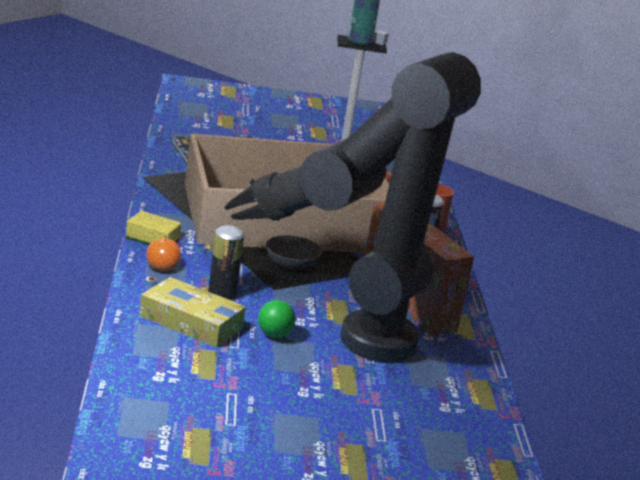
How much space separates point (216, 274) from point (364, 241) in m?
0.408

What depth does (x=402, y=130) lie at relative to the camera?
6.704 feet

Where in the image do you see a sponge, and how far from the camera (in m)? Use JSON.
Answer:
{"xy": [151, 228], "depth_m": 2.445}

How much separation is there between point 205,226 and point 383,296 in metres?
0.500

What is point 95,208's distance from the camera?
4706mm

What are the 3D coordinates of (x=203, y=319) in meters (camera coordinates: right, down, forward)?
(-0.200, 0.137, 2.138)

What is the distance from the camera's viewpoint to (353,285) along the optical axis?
7.107 feet

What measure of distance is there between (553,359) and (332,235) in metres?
1.837

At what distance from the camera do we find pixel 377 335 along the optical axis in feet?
7.196

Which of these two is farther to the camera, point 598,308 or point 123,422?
point 598,308

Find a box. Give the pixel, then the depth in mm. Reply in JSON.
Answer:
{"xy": [192, 311], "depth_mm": 2156}

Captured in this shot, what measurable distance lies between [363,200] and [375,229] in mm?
118

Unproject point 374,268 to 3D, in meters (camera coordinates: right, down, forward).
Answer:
(0.093, 0.049, 2.132)

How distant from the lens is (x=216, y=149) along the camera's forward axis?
2729 millimetres

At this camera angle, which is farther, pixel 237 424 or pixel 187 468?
pixel 237 424

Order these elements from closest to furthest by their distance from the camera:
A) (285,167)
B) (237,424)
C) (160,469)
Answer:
1. (160,469)
2. (237,424)
3. (285,167)

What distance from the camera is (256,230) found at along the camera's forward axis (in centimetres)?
251.0

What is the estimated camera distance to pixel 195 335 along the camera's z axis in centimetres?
215.8

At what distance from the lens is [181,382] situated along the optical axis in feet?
6.656
